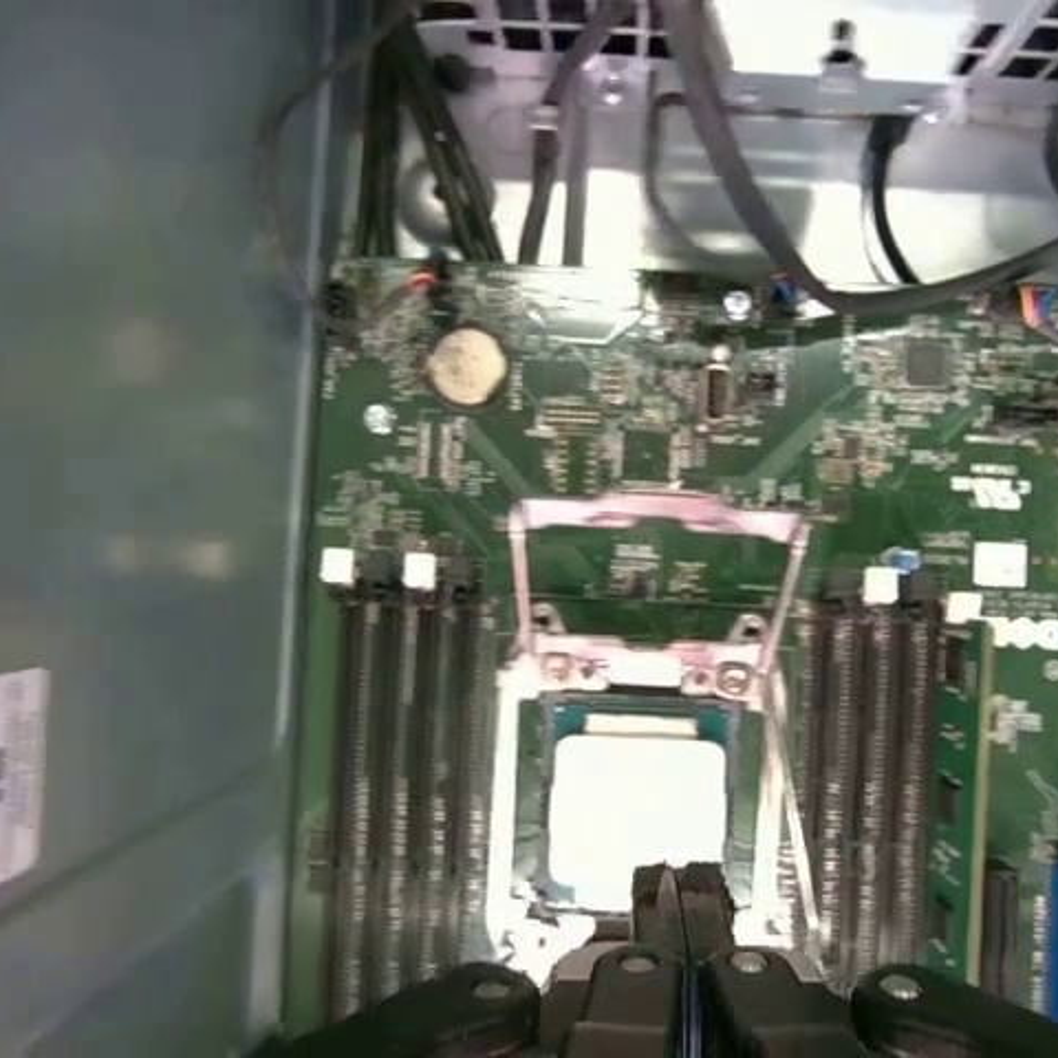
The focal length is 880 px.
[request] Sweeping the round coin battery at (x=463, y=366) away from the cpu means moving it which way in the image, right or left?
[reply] Left.
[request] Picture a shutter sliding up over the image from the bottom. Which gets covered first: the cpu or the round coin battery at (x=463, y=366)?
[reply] The cpu.
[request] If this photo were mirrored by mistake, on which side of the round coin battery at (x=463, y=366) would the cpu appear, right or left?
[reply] Left.
